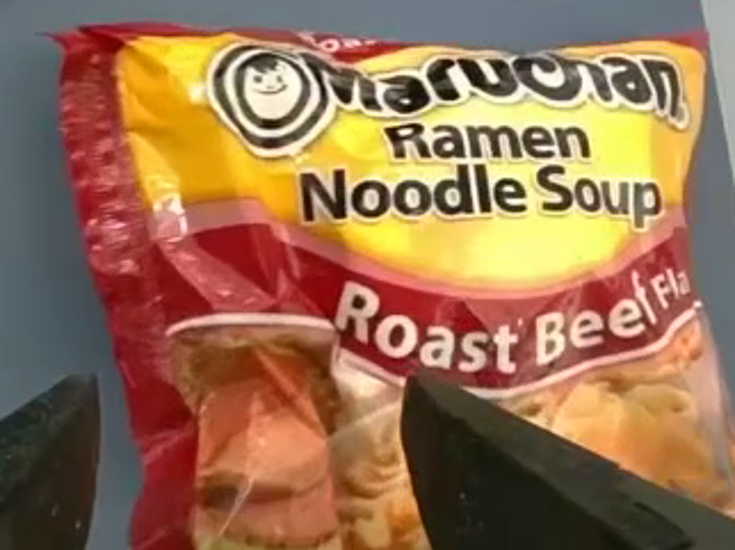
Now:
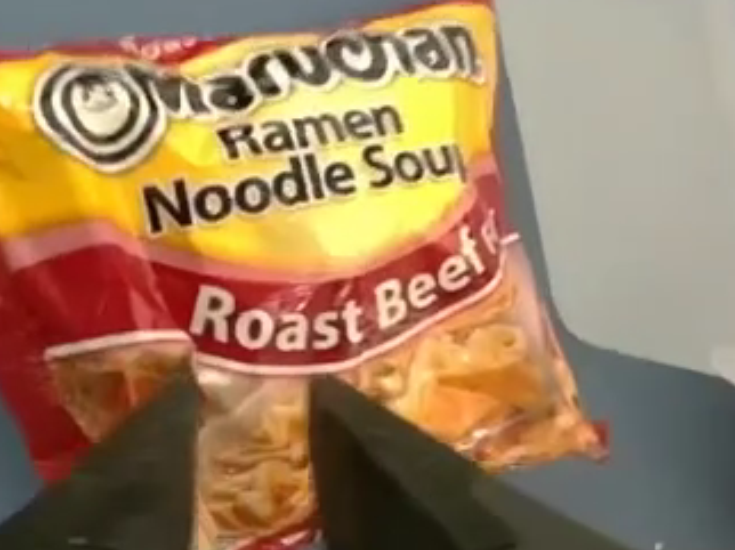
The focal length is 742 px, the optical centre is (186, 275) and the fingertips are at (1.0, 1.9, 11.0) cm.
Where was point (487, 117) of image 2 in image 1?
[683, 164]
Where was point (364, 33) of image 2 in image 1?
[557, 55]
